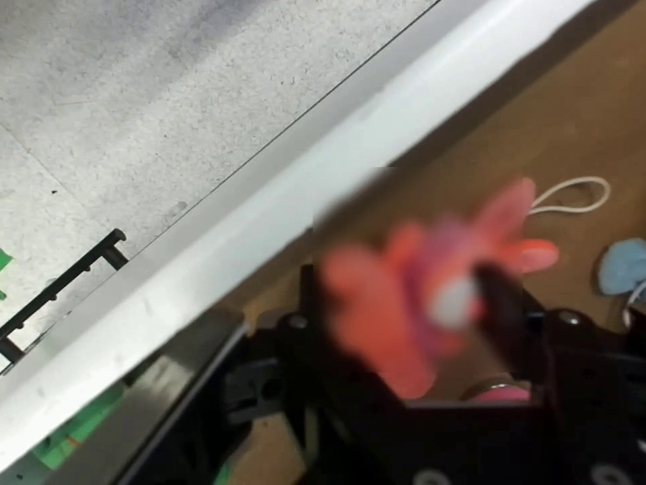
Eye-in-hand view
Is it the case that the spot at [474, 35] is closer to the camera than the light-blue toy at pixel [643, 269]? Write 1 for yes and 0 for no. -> 1
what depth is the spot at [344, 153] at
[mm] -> 98 mm
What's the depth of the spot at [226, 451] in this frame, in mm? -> 111 mm
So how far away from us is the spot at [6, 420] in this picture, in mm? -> 109 mm
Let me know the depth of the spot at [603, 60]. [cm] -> 16.1 cm
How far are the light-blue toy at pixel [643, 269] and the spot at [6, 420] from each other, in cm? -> 20.8 cm
